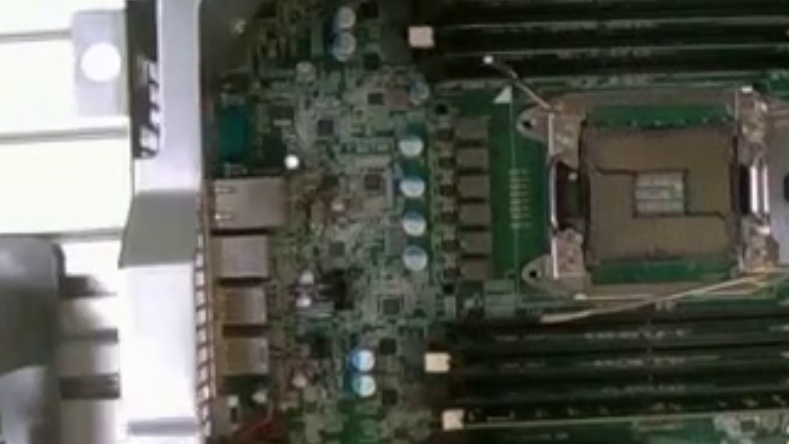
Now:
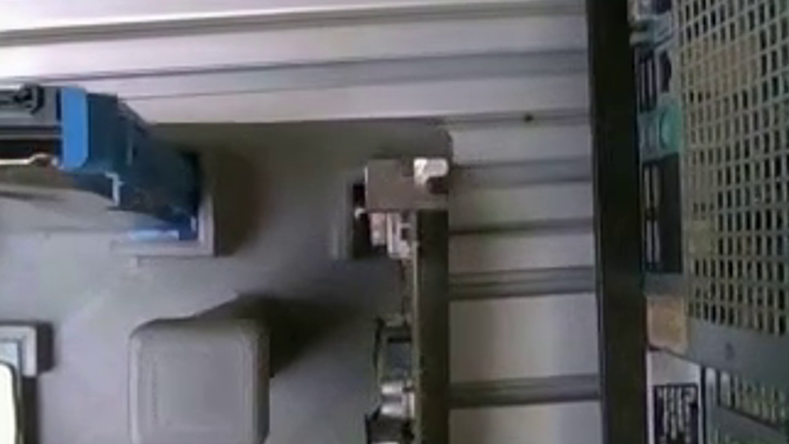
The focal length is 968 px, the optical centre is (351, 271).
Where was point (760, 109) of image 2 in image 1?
hidden
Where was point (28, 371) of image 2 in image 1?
out of view
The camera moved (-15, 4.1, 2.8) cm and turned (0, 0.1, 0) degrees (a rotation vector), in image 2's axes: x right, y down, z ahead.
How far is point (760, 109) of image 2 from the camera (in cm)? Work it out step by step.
Match in image 1: hidden, so can't triangulate
Depth by eye ~ 23.5 cm
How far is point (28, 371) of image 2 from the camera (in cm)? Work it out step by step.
Match in image 1: out of view, so can't triangulate
Depth by eye ~ 33.4 cm
